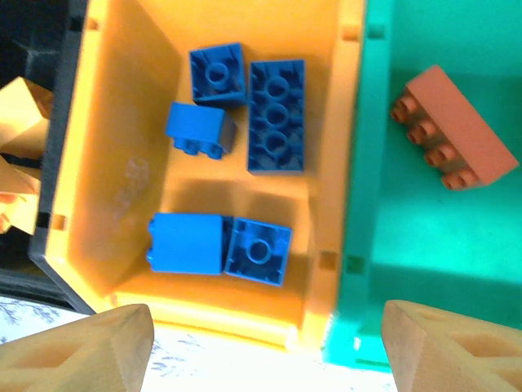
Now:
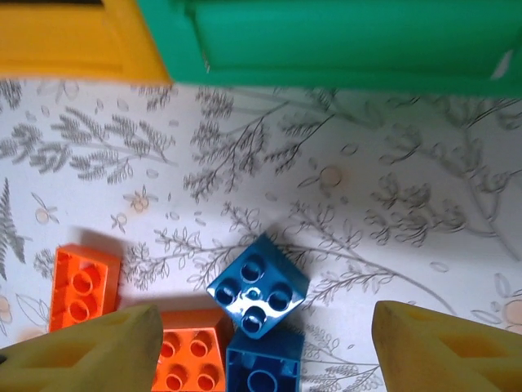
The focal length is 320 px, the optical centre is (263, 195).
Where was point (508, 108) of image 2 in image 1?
out of view
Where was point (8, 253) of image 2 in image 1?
out of view
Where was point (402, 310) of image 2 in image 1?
on the gripper
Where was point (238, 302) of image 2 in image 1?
out of view
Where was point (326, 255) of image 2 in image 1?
out of view
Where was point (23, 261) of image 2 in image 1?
out of view
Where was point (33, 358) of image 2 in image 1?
on the gripper
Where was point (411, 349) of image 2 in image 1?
on the gripper
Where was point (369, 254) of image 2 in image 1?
out of view
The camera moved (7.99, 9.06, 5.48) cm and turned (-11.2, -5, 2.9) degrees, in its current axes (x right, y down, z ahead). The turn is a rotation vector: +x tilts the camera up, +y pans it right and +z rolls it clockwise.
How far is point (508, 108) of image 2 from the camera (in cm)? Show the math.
In image 1: out of view, so can't triangulate
Depth by eye ≈ 11.9 cm
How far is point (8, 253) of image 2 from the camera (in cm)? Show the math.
In image 1: out of view, so can't triangulate
Depth by eye ≈ 18.7 cm
